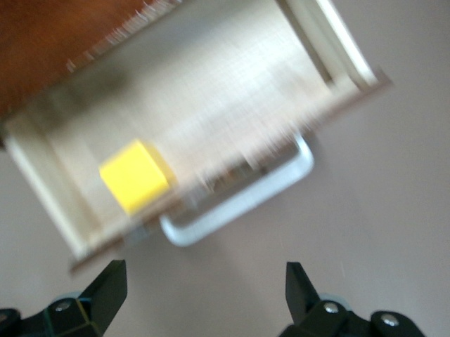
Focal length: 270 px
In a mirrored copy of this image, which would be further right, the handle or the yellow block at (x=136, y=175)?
the yellow block
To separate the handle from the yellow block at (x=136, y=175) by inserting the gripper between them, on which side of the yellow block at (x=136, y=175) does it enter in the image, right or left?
right
